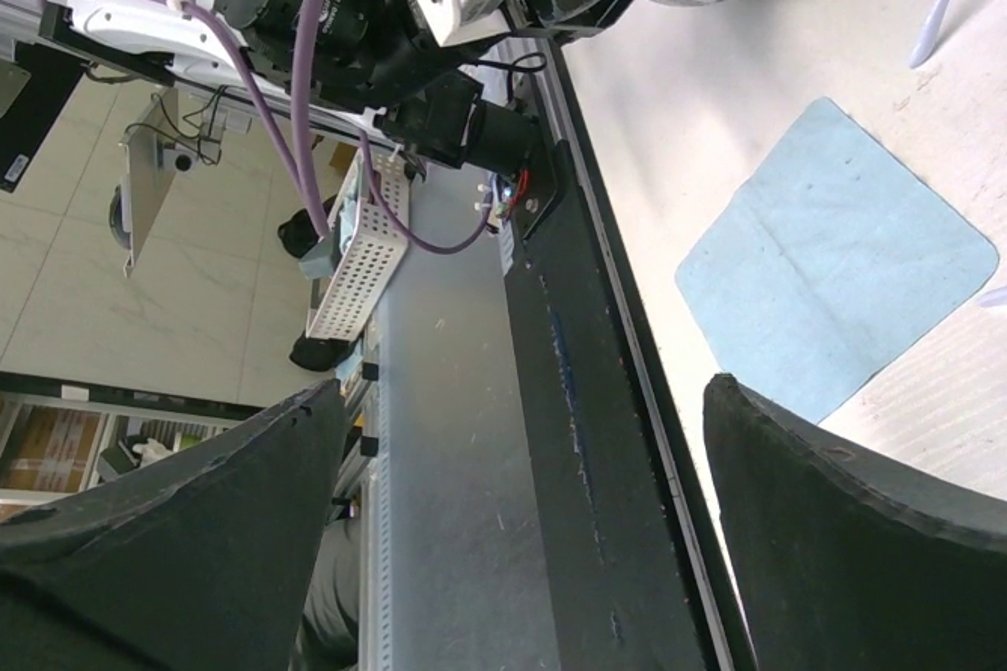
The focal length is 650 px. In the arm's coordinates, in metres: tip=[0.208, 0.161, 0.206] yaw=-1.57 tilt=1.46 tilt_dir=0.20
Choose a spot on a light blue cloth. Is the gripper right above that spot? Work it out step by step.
Light blue cloth: pixel (838, 260)
Where the gripper would land: (969, 476)
Error right in the image ≈ -0.026 m
Error up in the image ≈ 0.107 m
Image right, in the arm's axes = (cos(yaw), sin(yaw)) = (cos(-1.57), sin(-1.57)) = (0.001, -1.000)
Image up, in the arm's axes = (-sin(yaw), cos(yaw)) = (1.000, 0.001)
Move = error right × image right + error up × image up = -0.026 × (0.001, -1.000) + 0.107 × (1.000, 0.001) = (0.107, 0.026) m
Target = tip + move = (0.208, 0.161) + (0.107, 0.026) = (0.315, 0.187) m
Distance to move = √(0.107² + 0.026²) = 0.110 m
Lined up (within 0.02 m)? 0.110 ≥ 0.02, so no
